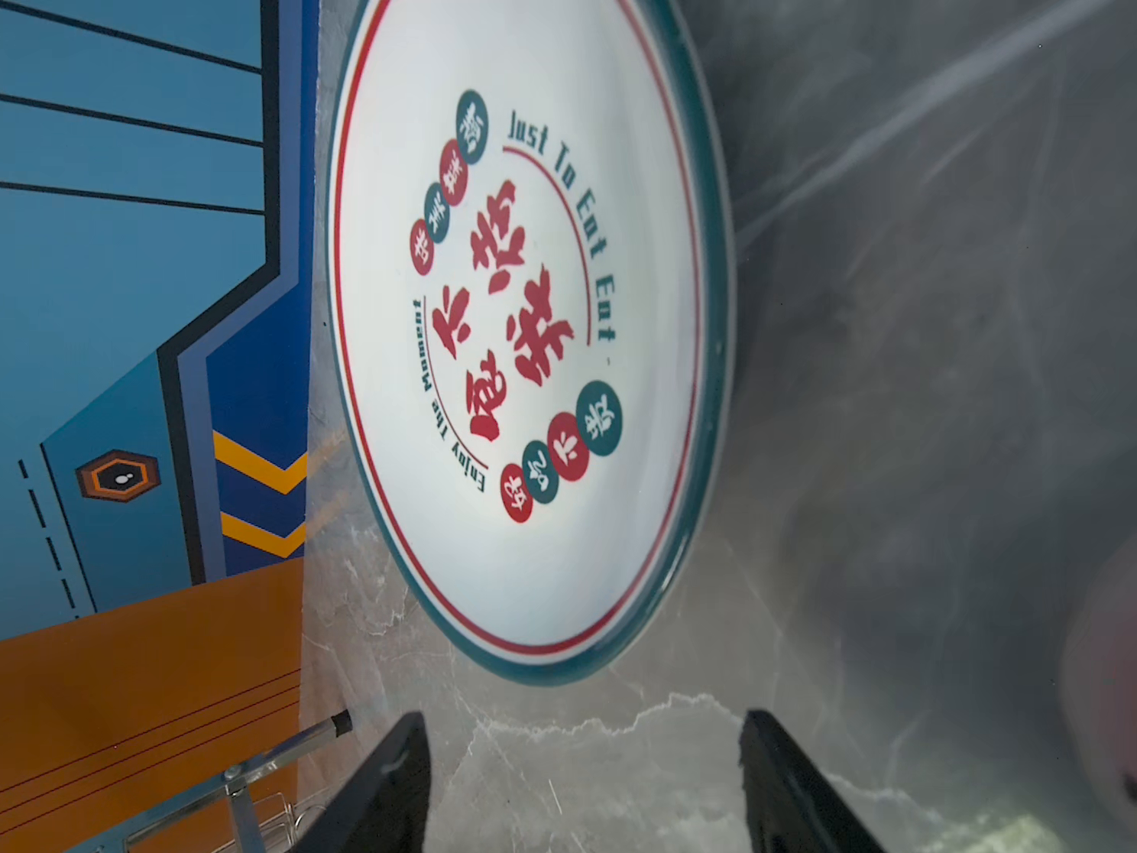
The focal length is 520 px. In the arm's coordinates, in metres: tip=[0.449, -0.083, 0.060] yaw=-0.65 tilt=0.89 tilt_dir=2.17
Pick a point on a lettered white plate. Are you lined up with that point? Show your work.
Lettered white plate: at (533, 262)
Where the gripper would land if lowered straight down: (722, 639)
Error right in the picture ≈ -0.063 m
Error up in the picture ≈ 0.085 m
Picture right, in the arm's axes = (cos(yaw), sin(yaw)) = (cos(-0.65), sin(-0.65)) = (0.796, -0.605)
Picture up, in the arm's axes = (-sin(yaw), cos(yaw)) = (0.605, 0.796)
Move = error right × picture right + error up × picture up = -0.063 × (0.796, -0.605) + 0.085 × (0.605, 0.796) = (0.001, 0.106) m
Target = tip + move = (0.449, -0.083) + (0.001, 0.106) = (0.450, 0.023) m
Length of the move = √(0.001² + 0.106²) = 0.106 m
Lined up (within 0.02 m)? 0.106 ≥ 0.02, so no
